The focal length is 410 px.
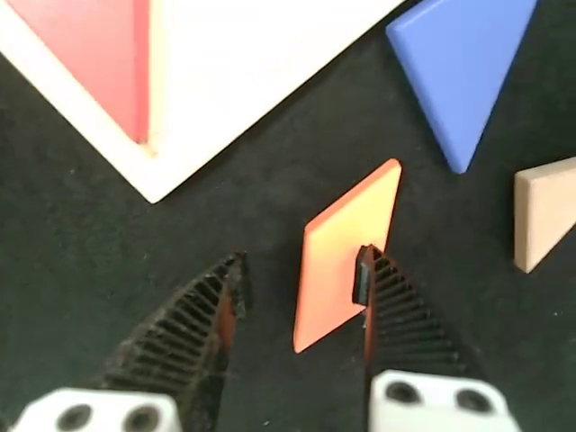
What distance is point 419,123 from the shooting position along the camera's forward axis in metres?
0.125

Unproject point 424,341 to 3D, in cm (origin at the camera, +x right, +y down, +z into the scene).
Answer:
(3.1, 2.9, 8.9)

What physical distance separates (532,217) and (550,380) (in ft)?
0.295

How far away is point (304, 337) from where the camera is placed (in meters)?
0.151

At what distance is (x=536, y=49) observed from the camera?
0.388ft

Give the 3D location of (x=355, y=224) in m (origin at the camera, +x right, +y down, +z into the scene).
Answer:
(0.024, 0.005, 0.133)

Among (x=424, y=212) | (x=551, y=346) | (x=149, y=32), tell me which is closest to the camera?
(x=149, y=32)

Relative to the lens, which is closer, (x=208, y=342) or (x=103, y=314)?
(x=208, y=342)

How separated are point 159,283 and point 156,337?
0.177 ft

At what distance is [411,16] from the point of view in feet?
0.345

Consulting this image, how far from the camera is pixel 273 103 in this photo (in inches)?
4.48

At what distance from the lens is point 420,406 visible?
7.2 cm

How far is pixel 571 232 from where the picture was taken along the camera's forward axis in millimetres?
144

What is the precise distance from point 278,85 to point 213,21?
0.024 meters

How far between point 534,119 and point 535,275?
6.0 centimetres

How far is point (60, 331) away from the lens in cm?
15.1

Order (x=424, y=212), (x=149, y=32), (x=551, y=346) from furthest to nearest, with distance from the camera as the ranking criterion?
(x=551, y=346)
(x=424, y=212)
(x=149, y=32)

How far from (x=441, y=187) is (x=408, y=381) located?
7.5 centimetres

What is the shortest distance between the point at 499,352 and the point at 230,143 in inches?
5.33

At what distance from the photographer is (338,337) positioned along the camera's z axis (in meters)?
0.158

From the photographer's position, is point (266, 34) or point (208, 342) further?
point (266, 34)

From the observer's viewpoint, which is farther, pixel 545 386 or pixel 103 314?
pixel 545 386

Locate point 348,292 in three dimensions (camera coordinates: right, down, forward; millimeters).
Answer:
(23, 29, 144)
